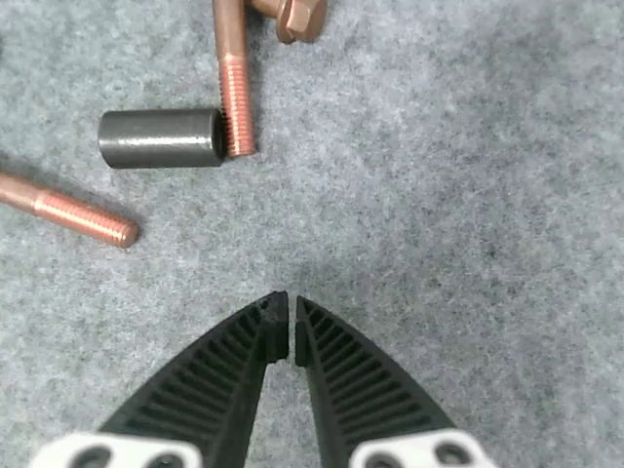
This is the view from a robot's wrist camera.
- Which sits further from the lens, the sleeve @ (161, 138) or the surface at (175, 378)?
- The sleeve @ (161, 138).
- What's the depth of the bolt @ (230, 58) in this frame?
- 5.3 inches.
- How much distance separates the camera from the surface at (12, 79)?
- 5.9 inches.
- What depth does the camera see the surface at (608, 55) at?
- 5.8 inches.
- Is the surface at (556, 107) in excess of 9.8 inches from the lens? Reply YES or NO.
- NO.
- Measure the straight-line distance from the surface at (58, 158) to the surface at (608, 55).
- 7.3 inches.
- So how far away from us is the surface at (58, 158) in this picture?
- 5.8 inches.
